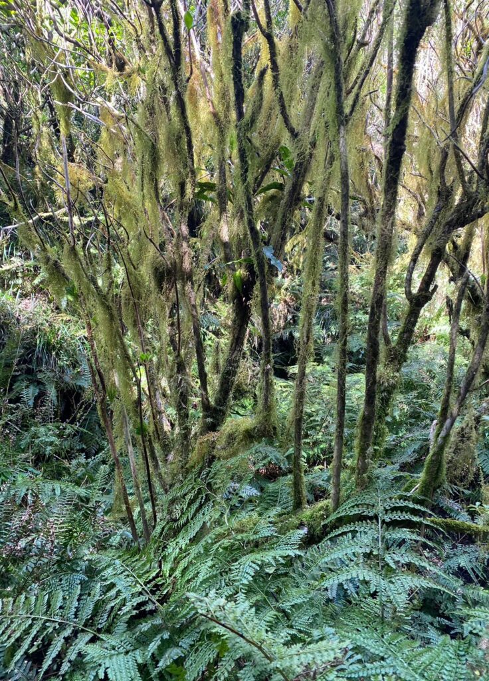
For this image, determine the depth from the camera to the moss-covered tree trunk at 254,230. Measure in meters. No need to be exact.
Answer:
3.03
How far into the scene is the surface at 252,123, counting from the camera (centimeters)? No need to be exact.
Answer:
311
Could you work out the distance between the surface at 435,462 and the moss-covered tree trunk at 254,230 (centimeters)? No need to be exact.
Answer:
177
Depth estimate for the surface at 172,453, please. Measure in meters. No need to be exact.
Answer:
3.44
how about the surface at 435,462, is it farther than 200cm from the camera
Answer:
yes
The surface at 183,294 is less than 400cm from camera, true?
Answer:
yes
